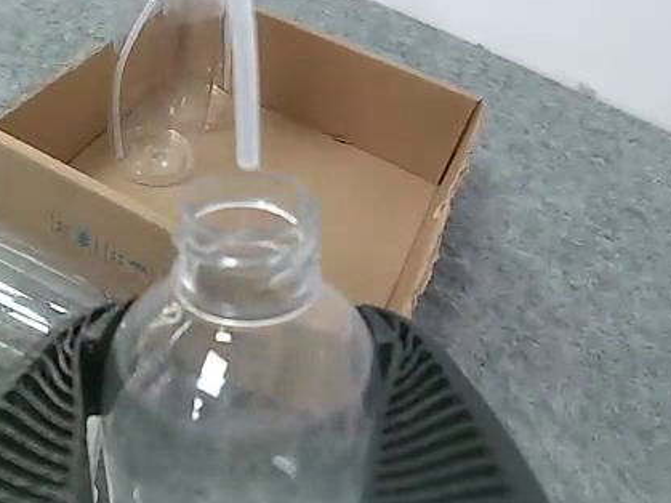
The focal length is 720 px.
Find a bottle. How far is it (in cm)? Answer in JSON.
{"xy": [239, 372], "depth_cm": 10.3}
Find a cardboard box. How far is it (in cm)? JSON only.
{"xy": [378, 135], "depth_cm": 37.5}
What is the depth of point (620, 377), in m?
0.302
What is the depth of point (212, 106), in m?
0.385
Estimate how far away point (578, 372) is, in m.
0.299
